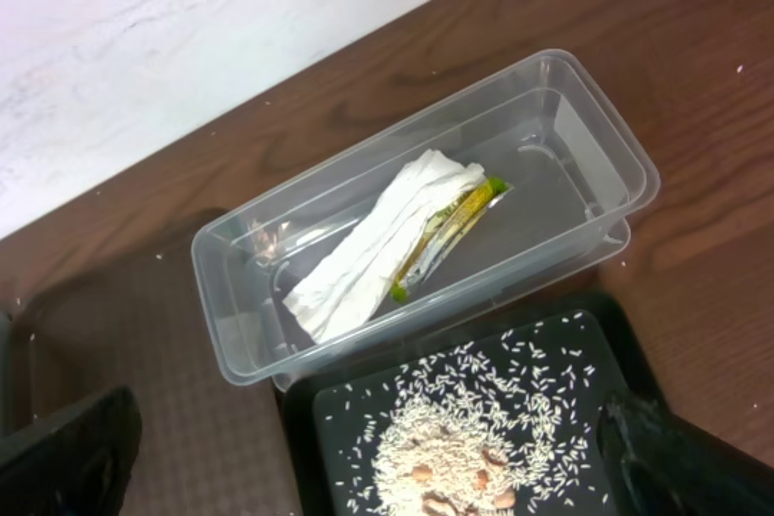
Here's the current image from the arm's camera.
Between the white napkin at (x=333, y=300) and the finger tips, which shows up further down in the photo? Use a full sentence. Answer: In the photo, the finger tips appear further down.
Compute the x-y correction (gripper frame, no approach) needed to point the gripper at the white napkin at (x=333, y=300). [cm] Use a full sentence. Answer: The alignment correction needed for the white napkin at (x=333, y=300) in the gripper's frame is 3 centimetres left and 13 centimetres down.
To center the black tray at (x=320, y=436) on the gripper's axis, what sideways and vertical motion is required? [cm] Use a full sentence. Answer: To center the black tray at (x=320, y=436) on the tool axis, the gripper moves 4 centimetres left and 24 centimetres down.
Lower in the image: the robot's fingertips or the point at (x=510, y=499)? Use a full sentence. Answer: The point at (x=510, y=499) is lower in the image.
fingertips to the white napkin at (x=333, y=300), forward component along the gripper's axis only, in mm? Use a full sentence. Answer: Depth-wise, along the approach, the white napkin at (x=333, y=300) lies in front of the fingers by 284 millimetres.
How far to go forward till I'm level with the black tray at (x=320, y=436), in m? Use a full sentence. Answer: The remaining forward travel before the fingers are even with the black tray at (x=320, y=436) is 0.23 metres.
